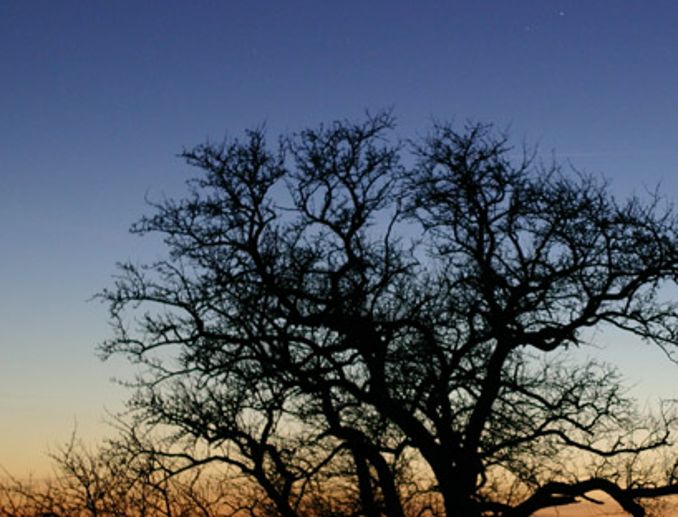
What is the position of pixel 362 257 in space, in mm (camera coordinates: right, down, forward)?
(404, -14, 19721)

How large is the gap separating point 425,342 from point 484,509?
3.05 metres

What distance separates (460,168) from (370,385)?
4052mm

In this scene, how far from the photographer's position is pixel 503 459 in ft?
62.5

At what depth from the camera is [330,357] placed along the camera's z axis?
62.3 feet

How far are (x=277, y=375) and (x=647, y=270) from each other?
6593 mm

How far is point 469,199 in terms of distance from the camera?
768 inches

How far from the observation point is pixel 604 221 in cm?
1891

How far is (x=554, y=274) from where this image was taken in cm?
1924

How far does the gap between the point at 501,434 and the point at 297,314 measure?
4.02 metres

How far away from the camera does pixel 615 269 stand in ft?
63.0

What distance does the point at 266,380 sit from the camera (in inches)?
730

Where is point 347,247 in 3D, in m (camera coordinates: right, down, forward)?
(0.15, -0.19, 19.86)

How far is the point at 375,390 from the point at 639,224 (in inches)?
208

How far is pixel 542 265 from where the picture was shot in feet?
63.4

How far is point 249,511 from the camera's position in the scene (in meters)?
18.9

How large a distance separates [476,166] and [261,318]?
4538 mm

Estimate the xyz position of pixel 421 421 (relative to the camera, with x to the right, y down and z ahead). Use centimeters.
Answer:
(143, 282, 1944)
